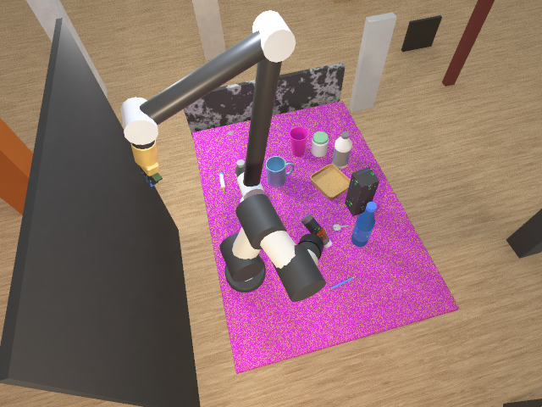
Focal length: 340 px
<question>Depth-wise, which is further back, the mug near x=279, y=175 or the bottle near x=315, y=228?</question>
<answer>mug</answer>
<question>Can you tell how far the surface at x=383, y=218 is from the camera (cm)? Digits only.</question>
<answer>132</answer>
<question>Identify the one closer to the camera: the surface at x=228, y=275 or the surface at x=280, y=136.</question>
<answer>surface at x=228, y=275</answer>
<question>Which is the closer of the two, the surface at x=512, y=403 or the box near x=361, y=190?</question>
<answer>box near x=361, y=190</answer>
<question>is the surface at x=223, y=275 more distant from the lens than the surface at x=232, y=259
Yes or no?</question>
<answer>yes</answer>
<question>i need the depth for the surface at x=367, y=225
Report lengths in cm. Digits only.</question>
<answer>114</answer>
